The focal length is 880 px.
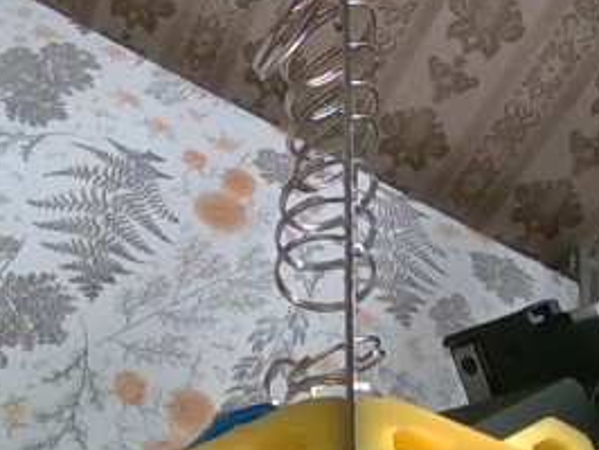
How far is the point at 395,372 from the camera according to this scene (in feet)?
2.04

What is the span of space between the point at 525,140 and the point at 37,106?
415 mm

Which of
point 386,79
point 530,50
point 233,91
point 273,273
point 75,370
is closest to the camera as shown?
point 75,370

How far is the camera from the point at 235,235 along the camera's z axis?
2.148 feet

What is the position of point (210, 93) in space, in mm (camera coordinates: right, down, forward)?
(-78, -117, 767)

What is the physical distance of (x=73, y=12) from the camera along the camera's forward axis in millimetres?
823

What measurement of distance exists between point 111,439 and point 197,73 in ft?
1.36

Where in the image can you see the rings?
[323, 142]

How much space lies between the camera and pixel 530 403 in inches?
8.54

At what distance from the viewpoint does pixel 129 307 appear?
0.57 meters

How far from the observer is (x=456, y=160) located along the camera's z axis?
0.81 metres

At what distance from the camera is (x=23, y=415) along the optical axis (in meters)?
0.49

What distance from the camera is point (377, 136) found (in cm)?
81.1

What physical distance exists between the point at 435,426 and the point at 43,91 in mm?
648

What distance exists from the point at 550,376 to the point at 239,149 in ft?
1.65

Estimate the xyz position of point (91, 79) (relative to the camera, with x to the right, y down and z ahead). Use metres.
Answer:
(-0.170, -0.120, 0.715)

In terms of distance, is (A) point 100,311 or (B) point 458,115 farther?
(B) point 458,115

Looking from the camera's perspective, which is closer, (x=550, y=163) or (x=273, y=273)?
(x=273, y=273)
